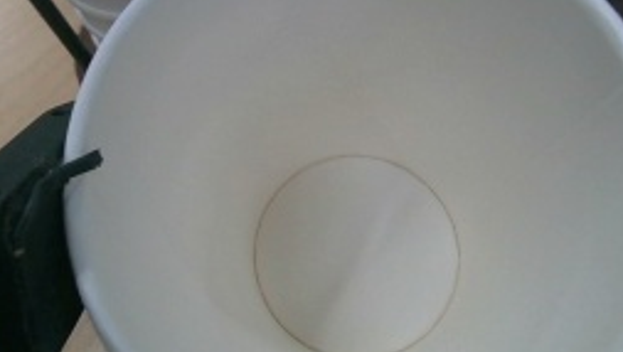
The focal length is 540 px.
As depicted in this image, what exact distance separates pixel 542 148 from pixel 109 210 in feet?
0.237

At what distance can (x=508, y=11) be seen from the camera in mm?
86

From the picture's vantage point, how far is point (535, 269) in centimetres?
9.1

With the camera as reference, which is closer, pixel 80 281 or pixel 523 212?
pixel 80 281

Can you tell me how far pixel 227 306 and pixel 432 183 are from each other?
0.184ft

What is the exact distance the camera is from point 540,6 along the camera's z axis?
0.268 feet

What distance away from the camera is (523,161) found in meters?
0.097

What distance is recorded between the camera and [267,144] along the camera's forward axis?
0.119m

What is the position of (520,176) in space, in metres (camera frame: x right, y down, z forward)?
(0.038, 0.000, 0.098)

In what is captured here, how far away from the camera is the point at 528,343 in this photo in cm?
8.3

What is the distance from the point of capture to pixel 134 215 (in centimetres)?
8.8

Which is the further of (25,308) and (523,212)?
(523,212)

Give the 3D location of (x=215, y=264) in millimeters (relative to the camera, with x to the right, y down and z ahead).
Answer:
(-19, 17, 107)

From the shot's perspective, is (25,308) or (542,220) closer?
(25,308)

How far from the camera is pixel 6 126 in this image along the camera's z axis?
229mm

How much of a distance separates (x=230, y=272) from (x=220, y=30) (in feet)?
0.165

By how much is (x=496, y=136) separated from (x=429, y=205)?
0.105 ft

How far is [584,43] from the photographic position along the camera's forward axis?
0.260ft

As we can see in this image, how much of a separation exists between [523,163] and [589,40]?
0.085 ft

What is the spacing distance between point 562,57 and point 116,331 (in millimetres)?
77

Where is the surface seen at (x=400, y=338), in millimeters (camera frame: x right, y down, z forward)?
(19, 35, 119)
